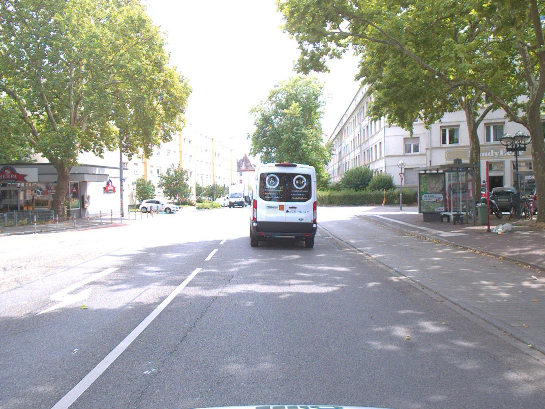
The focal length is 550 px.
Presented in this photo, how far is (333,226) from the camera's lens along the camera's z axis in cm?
2593

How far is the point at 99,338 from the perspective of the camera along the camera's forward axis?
6.21 meters

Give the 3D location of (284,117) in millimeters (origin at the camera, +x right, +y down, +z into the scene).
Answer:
(1568, -10941, 72101)

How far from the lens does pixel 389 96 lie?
2854 centimetres

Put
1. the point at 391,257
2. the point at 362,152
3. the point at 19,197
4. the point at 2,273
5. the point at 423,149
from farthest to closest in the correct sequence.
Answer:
1. the point at 362,152
2. the point at 423,149
3. the point at 19,197
4. the point at 391,257
5. the point at 2,273

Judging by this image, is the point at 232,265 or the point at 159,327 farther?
the point at 232,265

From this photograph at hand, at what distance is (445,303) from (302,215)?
803 centimetres

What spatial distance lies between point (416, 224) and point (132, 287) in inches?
659

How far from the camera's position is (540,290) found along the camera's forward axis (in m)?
9.06

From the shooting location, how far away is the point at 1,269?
1287cm

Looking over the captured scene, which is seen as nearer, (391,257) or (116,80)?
(391,257)

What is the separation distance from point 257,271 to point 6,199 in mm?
42960

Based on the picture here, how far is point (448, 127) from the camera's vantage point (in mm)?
47199

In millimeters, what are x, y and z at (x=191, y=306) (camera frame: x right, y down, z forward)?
(-1162, 1398, 7878)

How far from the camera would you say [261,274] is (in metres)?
11.1

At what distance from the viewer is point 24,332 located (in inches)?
257

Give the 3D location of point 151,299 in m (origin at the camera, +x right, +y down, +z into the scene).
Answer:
(-1.86, 1.40, 8.49)

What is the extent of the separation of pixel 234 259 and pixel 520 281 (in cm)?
650

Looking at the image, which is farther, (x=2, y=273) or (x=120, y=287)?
(x=2, y=273)

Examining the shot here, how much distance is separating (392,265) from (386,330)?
5.98 metres

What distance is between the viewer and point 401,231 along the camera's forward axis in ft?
74.7

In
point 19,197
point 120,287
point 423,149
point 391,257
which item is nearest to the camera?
point 120,287

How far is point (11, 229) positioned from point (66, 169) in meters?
10.7
